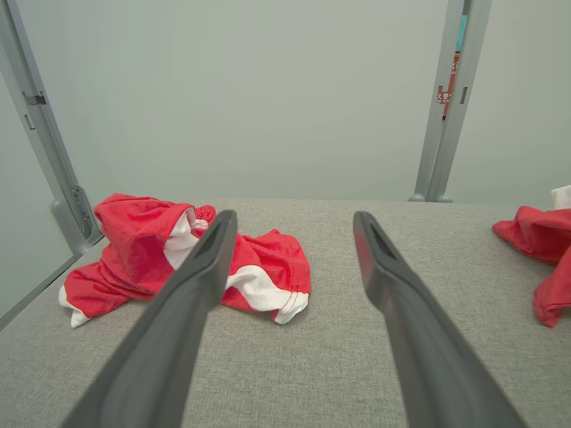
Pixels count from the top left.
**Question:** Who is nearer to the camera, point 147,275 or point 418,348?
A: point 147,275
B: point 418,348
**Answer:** B

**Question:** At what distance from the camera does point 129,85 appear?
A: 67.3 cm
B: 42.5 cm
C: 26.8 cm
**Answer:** A

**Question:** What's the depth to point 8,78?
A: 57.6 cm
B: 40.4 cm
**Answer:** A

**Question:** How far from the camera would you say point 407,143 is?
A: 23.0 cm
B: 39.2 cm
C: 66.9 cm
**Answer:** C

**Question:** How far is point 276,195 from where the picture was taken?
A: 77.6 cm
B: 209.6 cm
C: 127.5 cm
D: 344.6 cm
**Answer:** A

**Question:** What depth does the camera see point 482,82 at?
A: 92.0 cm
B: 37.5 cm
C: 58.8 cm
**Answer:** C

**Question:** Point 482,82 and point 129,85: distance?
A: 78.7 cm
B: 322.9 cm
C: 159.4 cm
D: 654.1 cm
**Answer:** A

